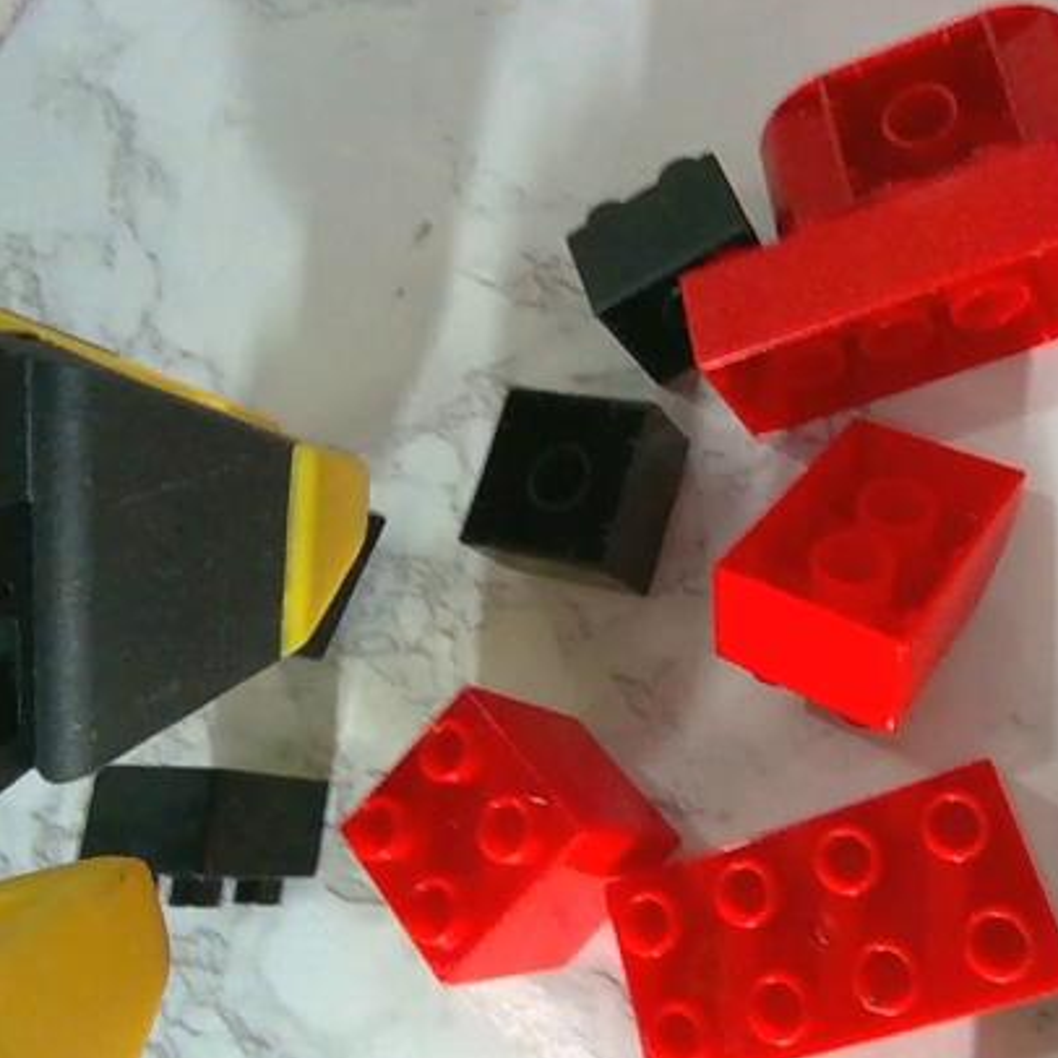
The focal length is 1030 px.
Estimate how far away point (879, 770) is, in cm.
17.0
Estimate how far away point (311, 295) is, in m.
0.258
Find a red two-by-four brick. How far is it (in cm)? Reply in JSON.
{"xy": [845, 929], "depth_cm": 14.5}
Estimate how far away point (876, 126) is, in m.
0.185
